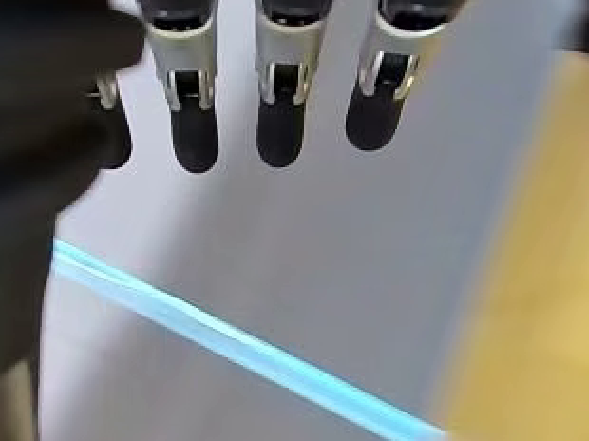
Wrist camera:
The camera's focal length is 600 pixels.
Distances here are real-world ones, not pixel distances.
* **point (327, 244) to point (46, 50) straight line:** 609 millimetres
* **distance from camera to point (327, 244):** 665 millimetres
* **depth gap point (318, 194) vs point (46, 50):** 611 millimetres
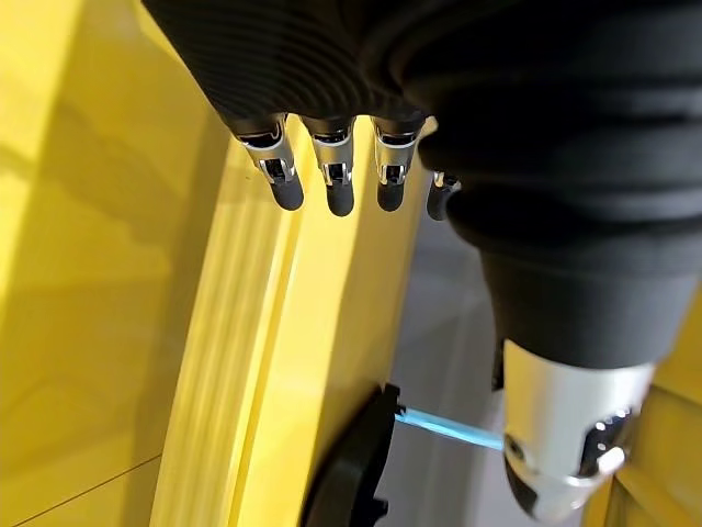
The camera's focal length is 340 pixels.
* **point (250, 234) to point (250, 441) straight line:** 113 millimetres
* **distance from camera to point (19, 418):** 270 millimetres
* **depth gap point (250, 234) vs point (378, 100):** 97 millimetres
